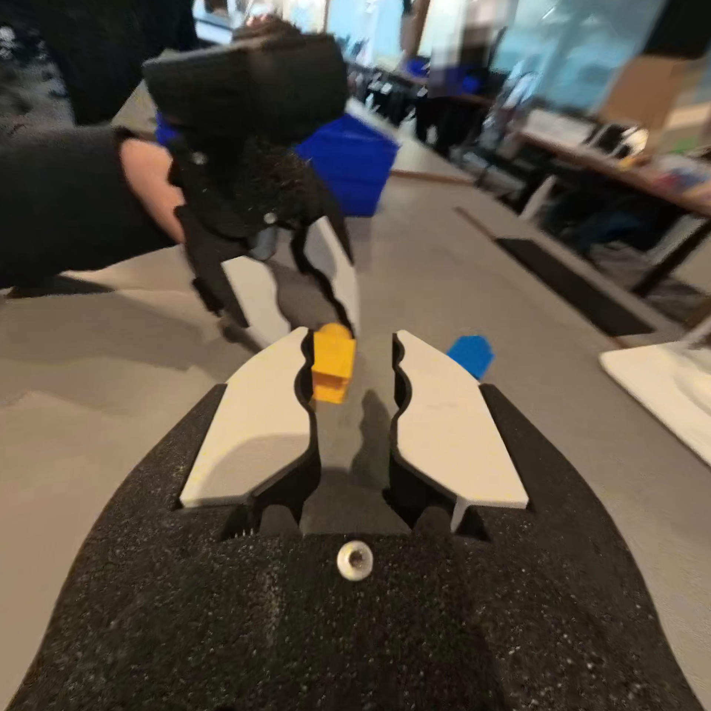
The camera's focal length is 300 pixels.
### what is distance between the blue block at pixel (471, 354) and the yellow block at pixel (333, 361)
approximately 11.6 centimetres

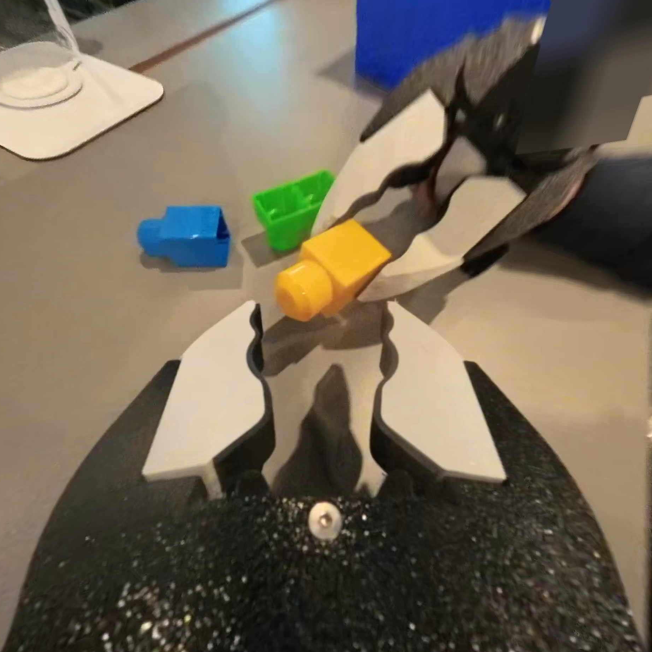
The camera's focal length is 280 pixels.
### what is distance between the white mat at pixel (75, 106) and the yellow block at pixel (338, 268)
approximately 37.9 centimetres

